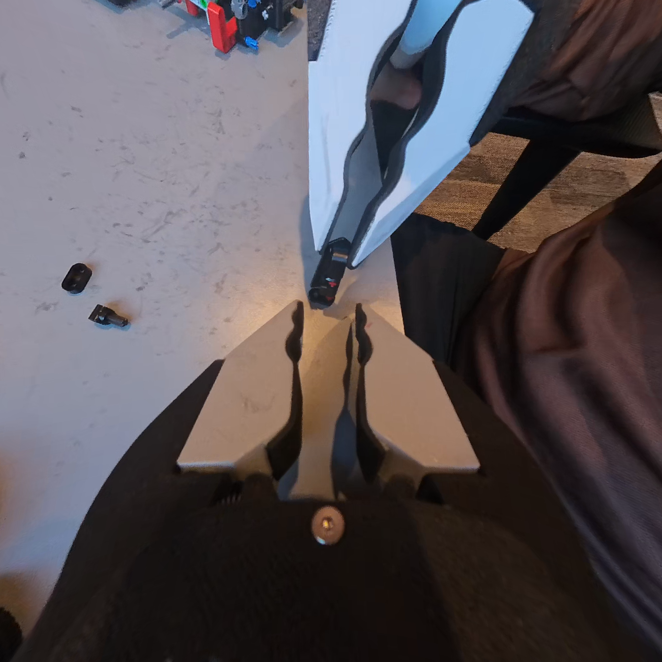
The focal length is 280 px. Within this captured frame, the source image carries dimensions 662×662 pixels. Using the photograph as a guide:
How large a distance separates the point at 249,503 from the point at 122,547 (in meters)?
0.02

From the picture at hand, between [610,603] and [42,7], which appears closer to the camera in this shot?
[610,603]

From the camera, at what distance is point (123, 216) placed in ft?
0.51

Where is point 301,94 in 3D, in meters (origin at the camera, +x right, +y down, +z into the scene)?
(-0.022, -0.173, 0.204)

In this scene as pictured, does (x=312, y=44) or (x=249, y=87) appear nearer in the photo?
(x=312, y=44)

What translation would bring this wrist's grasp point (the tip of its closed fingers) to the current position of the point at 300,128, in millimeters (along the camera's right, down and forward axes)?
(-21, -128, 43)

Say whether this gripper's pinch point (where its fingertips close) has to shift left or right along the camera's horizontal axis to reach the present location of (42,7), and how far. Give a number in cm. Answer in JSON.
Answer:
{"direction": "left", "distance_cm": 19.1}

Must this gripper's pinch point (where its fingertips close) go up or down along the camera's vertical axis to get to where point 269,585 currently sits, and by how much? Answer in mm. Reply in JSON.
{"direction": "down", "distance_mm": 54}

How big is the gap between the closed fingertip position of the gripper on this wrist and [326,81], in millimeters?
91

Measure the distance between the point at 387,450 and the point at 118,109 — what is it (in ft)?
0.81

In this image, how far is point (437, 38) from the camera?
0.10 m

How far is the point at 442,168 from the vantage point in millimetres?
109

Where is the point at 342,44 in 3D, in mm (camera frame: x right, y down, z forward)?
(4, -95, 93)

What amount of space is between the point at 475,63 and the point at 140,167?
0.582ft

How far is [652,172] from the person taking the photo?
21.4cm

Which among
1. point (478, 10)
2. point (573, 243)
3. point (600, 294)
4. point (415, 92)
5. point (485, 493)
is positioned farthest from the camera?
point (573, 243)

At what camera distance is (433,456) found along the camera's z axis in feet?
0.21

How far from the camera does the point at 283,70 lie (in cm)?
20.8

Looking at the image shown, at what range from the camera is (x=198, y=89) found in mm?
189

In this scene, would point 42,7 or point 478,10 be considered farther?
point 42,7

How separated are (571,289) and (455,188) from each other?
1.15 metres

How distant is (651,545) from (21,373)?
1.016 ft

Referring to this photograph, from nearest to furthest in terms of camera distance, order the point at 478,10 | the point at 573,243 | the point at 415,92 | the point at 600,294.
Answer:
the point at 478,10 → the point at 415,92 → the point at 600,294 → the point at 573,243

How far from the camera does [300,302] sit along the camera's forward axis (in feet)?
0.43

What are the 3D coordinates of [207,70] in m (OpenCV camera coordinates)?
(-0.087, -0.182, 0.195)

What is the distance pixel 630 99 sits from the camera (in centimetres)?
23.5

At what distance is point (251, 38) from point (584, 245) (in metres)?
0.29
